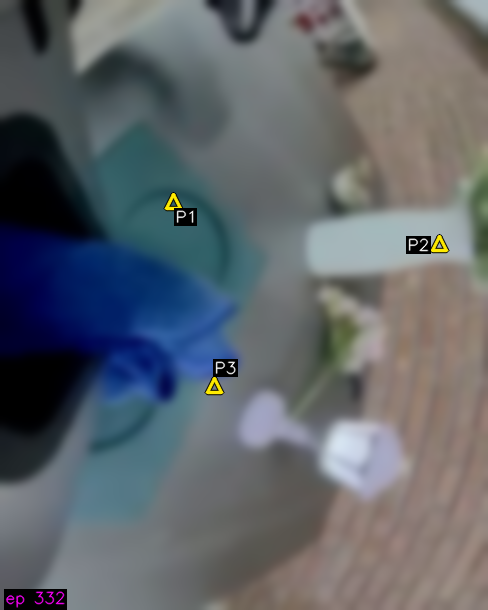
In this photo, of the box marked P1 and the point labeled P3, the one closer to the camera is the box marked P1.
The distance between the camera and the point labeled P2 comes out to 26.5 cm.
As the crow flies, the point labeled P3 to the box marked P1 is 19.9 cm.
